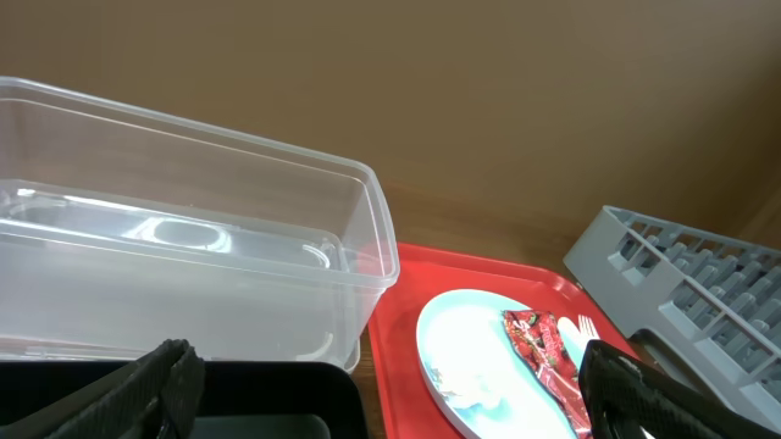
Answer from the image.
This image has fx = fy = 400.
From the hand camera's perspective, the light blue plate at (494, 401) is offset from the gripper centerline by 0.199 m down.
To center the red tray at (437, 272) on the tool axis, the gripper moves 0.053 m right and 0.183 m down.
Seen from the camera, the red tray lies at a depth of 0.458 m.
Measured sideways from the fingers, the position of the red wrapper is 0.140 m right.
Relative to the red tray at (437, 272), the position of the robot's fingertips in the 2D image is lower.
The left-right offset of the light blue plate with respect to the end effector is 0.084 m right.
